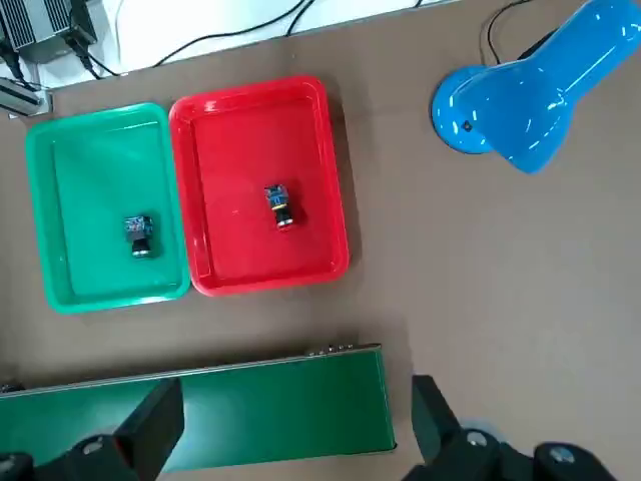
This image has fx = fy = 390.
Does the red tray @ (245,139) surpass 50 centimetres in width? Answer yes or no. no
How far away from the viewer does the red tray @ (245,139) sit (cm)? about 65.6 centimetres
